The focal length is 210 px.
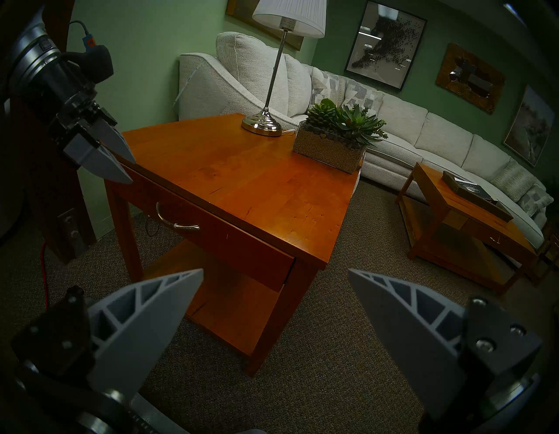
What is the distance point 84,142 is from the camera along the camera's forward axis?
174 mm

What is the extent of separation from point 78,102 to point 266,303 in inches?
29.78

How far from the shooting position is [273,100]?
1.191m

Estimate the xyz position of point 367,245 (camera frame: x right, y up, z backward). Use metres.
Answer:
(0.607, -0.203, -1.378)

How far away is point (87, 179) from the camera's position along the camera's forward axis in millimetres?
761

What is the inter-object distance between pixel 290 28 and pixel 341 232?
3.835ft

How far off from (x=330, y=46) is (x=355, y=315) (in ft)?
10.076

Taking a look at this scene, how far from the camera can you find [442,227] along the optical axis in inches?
66.86

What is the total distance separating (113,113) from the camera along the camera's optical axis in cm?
75.8

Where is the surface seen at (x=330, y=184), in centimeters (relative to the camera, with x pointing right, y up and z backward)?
(13.4, 7.6, -51.8)

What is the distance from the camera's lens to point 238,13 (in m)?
1.049

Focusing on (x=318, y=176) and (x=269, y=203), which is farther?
(x=318, y=176)

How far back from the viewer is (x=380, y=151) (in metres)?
2.136

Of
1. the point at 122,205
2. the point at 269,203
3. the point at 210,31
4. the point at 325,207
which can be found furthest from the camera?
the point at 210,31

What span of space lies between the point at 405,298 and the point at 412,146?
290.3 centimetres

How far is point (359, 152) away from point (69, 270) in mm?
1190

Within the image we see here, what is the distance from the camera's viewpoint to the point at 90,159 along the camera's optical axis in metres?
0.187

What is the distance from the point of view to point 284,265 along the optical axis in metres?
0.333

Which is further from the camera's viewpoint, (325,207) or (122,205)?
(122,205)

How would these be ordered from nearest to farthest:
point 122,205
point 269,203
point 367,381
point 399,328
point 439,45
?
point 399,328 < point 269,203 < point 122,205 < point 367,381 < point 439,45

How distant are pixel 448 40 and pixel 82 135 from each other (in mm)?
3586

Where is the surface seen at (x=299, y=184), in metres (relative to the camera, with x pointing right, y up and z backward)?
(0.054, 0.068, -0.472)

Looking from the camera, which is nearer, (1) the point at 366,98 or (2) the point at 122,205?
(2) the point at 122,205
